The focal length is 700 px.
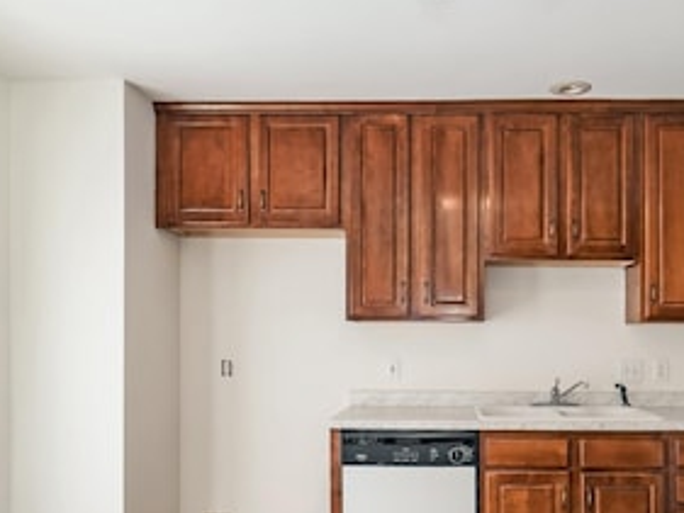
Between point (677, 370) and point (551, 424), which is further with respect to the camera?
point (677, 370)

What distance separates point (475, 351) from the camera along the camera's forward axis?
384 cm

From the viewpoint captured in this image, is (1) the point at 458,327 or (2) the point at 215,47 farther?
(1) the point at 458,327

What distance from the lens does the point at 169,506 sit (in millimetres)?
3860

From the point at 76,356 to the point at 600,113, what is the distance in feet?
9.26

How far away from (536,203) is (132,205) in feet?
6.53

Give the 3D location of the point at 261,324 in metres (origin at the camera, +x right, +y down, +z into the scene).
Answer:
(-0.43, 0.41, 4.08)

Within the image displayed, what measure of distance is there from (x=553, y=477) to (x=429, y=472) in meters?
0.58

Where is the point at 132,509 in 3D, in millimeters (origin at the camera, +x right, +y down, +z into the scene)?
(-995, 1237, 3435)

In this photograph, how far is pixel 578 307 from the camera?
3.77 meters

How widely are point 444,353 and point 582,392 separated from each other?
812 millimetres

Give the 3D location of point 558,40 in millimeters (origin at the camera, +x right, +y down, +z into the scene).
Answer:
(893, -869, 2878)

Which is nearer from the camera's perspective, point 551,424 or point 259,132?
point 551,424

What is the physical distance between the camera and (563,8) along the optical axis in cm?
261

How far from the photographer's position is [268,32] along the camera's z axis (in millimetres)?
3007

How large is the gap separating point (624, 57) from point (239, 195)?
6.50ft

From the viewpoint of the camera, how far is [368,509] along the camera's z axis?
316 cm

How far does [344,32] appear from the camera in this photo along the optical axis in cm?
296

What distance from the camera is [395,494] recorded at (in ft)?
10.3

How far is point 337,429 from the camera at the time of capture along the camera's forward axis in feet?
10.6

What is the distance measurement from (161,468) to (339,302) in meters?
1.30
